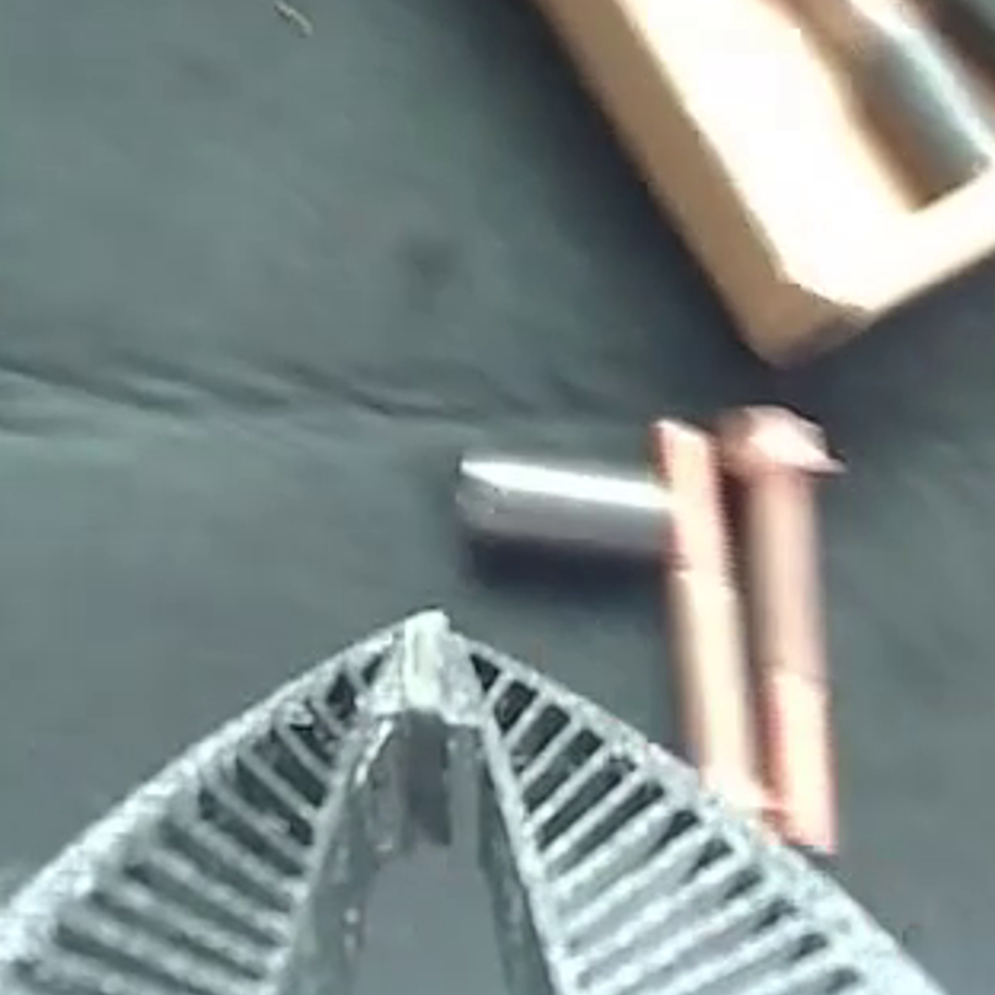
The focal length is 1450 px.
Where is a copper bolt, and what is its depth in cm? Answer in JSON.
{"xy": [776, 454], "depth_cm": 26.1}
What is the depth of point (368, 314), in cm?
25.9
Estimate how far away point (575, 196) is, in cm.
27.3
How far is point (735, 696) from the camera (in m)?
0.254
